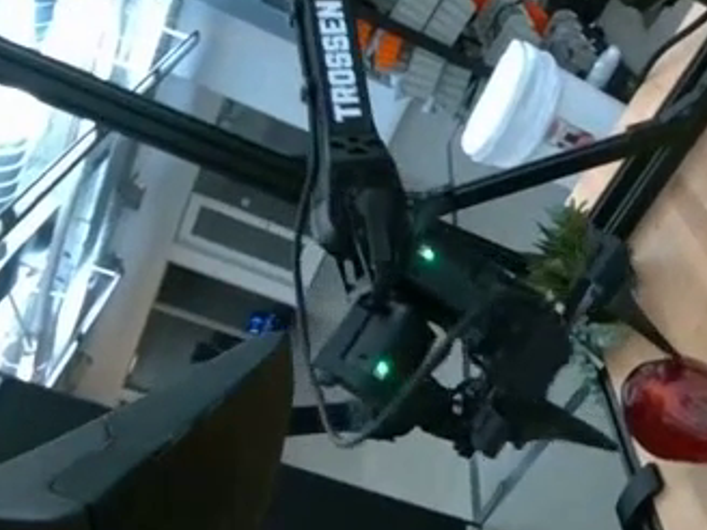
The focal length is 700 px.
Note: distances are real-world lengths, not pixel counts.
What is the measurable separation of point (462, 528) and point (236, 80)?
4054 mm

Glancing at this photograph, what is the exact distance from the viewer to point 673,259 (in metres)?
0.630

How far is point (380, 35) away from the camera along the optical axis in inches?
102.46

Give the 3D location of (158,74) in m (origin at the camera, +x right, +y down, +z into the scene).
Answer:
(-1.432, -1.432, 5.397)

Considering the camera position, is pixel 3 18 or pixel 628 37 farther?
pixel 3 18

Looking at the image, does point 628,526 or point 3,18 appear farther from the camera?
point 3,18

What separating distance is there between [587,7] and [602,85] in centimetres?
73.8

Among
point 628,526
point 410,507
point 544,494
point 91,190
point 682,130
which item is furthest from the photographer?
point 91,190

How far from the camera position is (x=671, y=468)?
0.534 meters

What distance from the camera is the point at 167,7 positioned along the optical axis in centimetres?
507.7

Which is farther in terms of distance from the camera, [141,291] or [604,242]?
[141,291]

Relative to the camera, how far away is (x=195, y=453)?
0.257ft

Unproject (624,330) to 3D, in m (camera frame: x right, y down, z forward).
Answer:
(0.269, 0.066, 0.665)

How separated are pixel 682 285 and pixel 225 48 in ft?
17.378

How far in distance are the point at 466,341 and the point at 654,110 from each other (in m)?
0.439

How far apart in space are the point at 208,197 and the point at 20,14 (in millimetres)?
1736

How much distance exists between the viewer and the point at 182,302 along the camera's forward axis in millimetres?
5402

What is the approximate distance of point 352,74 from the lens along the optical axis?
0.499 metres

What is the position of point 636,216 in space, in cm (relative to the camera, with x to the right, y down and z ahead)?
(30.4, -5.2, 71.0)

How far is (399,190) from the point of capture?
477 mm

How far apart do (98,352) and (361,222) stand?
5072 mm

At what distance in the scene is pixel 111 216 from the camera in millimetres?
5146

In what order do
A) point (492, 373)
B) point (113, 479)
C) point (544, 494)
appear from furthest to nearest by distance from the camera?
point (544, 494), point (492, 373), point (113, 479)
